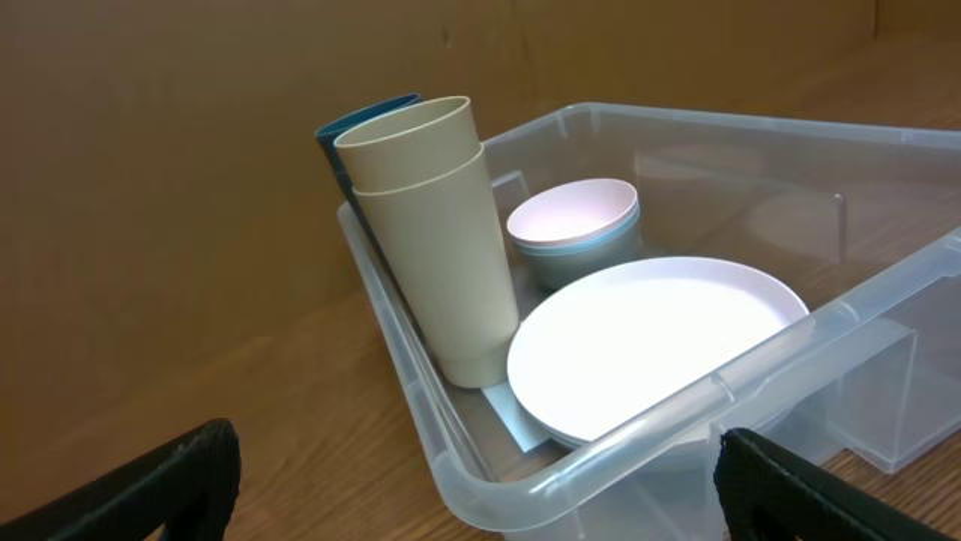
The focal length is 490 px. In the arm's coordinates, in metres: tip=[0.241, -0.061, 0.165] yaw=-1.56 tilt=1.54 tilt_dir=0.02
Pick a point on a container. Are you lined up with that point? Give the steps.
Container: pixel (819, 202)
Where the gripper would land, going straight down: below the image
Offset right in the image ≈ 0.190 m
Offset up in the image ≈ 0.216 m
Image right, in the arm's axes = (cos(yaw), sin(yaw)) = (cos(-1.56), sin(-1.56)) = (0.011, -1.000)
Image up, in the arm's axes = (-sin(yaw), cos(yaw)) = (1.000, 0.011)
Move = offset right × image right + offset up × image up = 0.190 × (0.011, -1.000) + 0.216 × (1.000, 0.011) = (0.218, -0.188) m
Goal = tip + move = (0.241, -0.061) + (0.218, -0.188) = (0.459, -0.249) m
Length of the move = √(0.218² + (-0.188)²) = 0.288 m
Lined up (within 0.02 m)? 0.288 ≥ 0.02, so no
